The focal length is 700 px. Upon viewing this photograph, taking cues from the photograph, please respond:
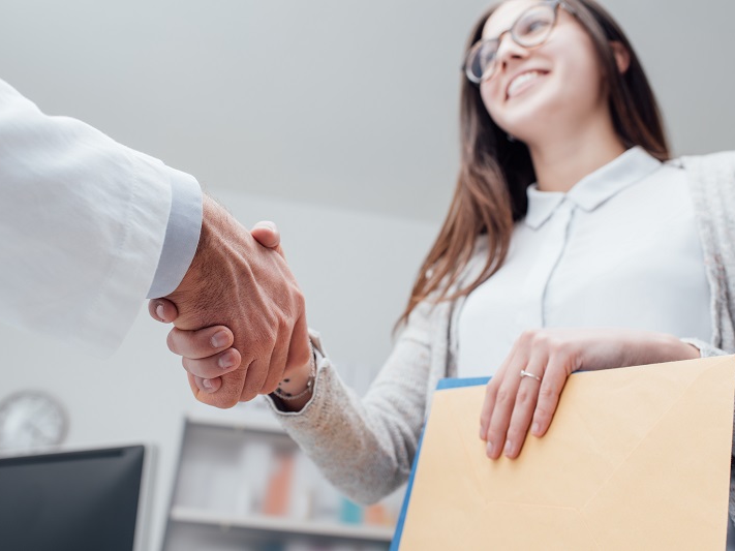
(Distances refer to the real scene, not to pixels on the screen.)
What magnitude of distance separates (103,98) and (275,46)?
80 centimetres

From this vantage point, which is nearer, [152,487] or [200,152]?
[152,487]

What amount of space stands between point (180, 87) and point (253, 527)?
1.68m

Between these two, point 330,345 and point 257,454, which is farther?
point 330,345

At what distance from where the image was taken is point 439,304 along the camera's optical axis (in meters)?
1.07

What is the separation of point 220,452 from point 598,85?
211 cm

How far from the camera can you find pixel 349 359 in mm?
3192

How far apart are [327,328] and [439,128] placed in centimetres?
106

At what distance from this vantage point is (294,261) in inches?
134

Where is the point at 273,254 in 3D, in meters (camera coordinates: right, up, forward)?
(-0.09, 0.02, 0.71)

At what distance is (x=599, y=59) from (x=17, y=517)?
3.52 feet

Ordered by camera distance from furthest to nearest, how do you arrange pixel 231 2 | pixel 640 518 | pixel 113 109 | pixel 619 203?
pixel 113 109 → pixel 231 2 → pixel 619 203 → pixel 640 518

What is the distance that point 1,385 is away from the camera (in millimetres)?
3066

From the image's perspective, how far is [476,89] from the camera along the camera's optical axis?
1.30 metres

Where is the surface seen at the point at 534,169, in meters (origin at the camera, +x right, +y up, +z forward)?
(0.30, 0.19, 1.25)

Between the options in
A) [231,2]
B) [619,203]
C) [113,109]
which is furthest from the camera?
[113,109]

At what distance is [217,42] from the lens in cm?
250

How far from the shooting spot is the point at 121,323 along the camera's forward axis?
0.52m

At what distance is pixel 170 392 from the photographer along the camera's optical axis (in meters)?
3.12

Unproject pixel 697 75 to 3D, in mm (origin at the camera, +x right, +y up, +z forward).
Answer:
(1207, 731, 2537)

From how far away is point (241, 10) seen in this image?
7.80ft

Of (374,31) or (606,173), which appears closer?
(606,173)

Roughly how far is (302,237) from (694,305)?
272cm
